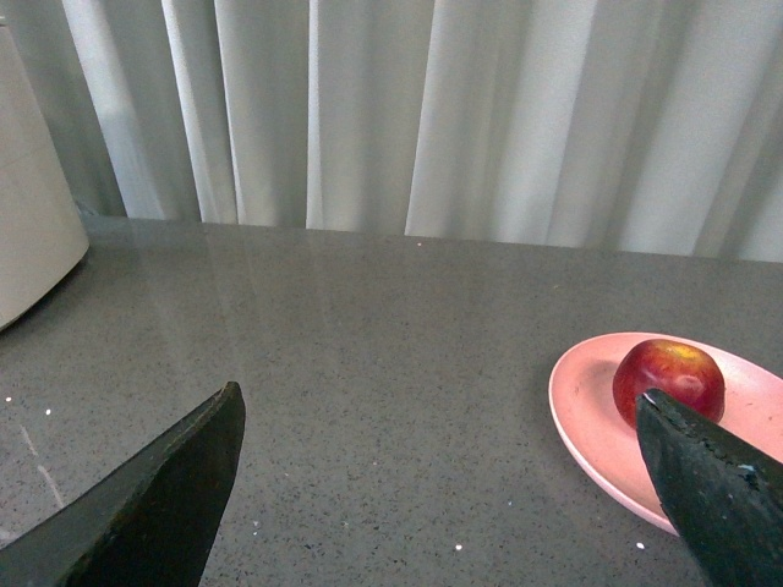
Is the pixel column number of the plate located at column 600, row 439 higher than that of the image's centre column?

yes

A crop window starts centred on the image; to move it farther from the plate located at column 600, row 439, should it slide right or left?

left

